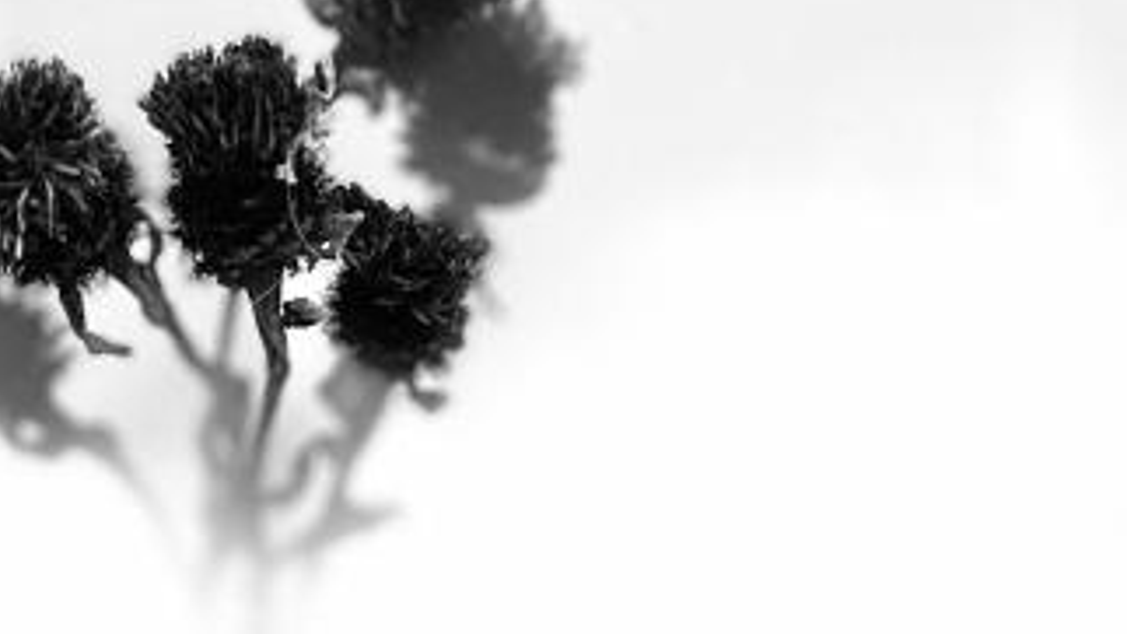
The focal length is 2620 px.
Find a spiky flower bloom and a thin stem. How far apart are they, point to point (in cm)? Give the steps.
Spiky flower bloom: pixel (243, 159), depth: about 17.1 cm
Thin stem: pixel (274, 362), depth: about 18.4 cm
Difference in the image plane: about 1.4 cm
Depth difference = 18.4 - 17.1 = 1.3 cm
Total distance = sqrt(difference in the image plane^2 + depth difference^2) = sqrt(1.4^2 + 1.3^2) = 1.9 cm
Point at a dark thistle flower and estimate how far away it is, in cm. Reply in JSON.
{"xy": [40, 190], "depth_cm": 17.2}
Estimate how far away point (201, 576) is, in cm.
18.9
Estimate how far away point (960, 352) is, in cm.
19.0
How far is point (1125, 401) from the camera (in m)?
0.19
